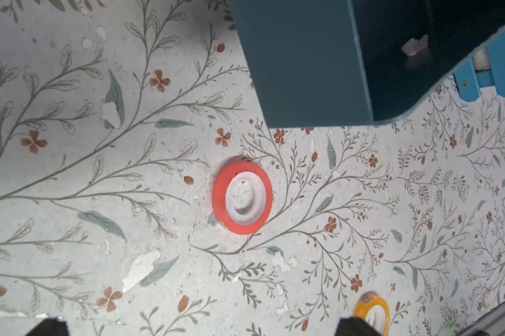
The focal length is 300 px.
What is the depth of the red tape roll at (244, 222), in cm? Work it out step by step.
Real size ≈ 5.5 cm
Edges: (242, 162), (242, 234)
Size in pixels = 234 - 162 = 72 px
Depth = focal length * real size / size in pixels = 300 * 5.5 / 72 = 22.9 cm
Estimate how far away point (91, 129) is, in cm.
18.7
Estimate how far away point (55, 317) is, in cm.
17.9
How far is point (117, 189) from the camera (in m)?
0.20
